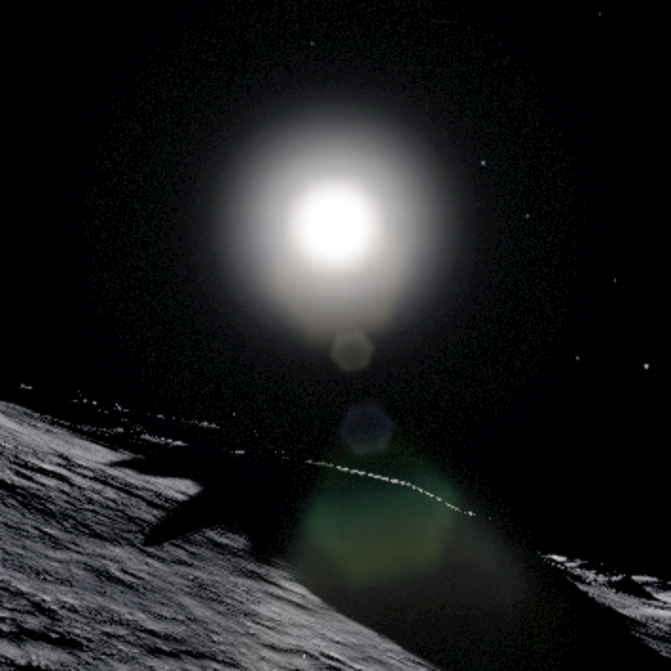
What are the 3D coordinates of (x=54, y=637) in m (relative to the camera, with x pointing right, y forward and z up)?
(-3.49, 7.37, -3.83)

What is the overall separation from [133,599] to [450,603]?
44.5 feet

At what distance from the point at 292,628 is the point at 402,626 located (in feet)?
14.3

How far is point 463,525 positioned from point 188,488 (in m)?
16.5

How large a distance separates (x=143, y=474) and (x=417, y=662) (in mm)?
16389

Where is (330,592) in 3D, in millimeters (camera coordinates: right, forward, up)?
(-96, 15355, -6883)

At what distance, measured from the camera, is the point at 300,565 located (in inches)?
690

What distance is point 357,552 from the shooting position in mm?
24210

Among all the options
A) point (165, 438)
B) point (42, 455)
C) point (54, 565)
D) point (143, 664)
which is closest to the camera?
point (143, 664)

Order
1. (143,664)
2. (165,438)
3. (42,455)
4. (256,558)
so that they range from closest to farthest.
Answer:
1. (143,664)
2. (256,558)
3. (42,455)
4. (165,438)

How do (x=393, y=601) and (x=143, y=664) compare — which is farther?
(x=393, y=601)

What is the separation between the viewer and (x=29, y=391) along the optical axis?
4713cm

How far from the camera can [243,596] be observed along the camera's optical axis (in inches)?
479

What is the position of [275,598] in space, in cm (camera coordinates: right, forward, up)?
(-129, 1290, -589)

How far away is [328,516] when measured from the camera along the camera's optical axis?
29.3 meters

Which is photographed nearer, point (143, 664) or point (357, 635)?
point (143, 664)

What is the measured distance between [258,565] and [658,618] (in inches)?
1588

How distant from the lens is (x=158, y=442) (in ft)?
133

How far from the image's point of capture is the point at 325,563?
19.2 m

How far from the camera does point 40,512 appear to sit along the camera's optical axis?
13258 mm

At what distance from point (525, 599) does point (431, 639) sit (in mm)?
16336

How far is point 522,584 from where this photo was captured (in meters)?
29.3

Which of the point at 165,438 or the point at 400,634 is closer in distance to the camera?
the point at 400,634
